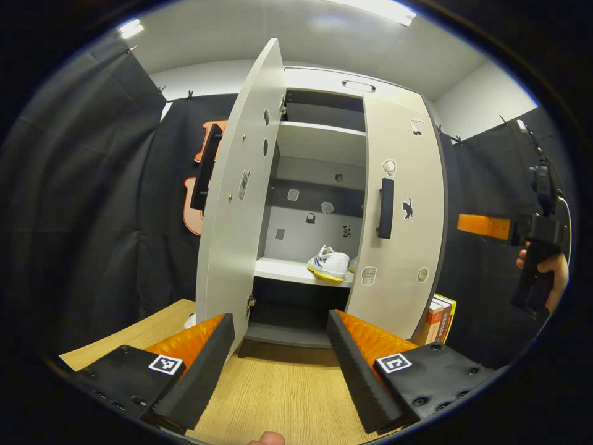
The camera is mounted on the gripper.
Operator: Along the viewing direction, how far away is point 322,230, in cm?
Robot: Maybe 74.9 cm.
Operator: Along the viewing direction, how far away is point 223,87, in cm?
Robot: Maybe 99.9 cm.
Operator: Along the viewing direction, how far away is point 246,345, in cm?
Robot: Maybe 49.0 cm.
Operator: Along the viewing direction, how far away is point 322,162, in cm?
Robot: Maybe 75.4 cm.
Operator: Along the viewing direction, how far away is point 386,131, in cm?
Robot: Maybe 44.4 cm.
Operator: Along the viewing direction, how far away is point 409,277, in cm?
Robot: Maybe 41.2 cm.
